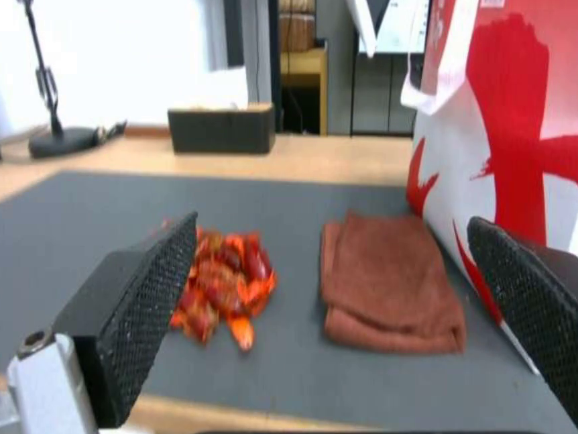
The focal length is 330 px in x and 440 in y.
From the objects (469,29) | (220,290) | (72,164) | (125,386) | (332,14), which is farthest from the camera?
(332,14)

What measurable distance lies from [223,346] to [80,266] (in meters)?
0.242

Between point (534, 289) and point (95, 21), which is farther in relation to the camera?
point (95, 21)

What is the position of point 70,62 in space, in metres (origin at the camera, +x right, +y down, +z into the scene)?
(-0.607, -0.323, 0.925)

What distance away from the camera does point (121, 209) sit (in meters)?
0.556

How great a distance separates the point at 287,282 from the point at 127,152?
0.595m

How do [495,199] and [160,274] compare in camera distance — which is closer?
[160,274]

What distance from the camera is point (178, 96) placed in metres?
0.888

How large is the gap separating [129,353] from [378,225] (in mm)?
408

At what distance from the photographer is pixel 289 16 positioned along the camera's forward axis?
6.941 ft

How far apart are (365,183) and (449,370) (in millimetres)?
354

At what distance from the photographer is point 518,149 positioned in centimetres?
26.7

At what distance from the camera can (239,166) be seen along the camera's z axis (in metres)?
0.698

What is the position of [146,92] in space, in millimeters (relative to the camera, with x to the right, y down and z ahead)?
(-387, -254, 900)

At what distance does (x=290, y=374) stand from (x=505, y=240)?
224 mm

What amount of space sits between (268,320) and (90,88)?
0.880 m

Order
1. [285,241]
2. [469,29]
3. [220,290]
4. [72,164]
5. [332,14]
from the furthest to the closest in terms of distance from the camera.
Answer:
[332,14] → [72,164] → [285,241] → [220,290] → [469,29]

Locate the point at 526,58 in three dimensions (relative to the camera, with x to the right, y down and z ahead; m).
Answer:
(0.192, -0.096, 0.251)

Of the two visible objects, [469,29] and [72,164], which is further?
[72,164]

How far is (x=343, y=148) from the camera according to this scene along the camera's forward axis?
0.770 meters

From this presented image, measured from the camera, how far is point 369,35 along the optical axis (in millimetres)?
864

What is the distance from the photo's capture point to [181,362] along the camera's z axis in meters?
0.305

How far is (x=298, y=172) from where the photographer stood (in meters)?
0.659
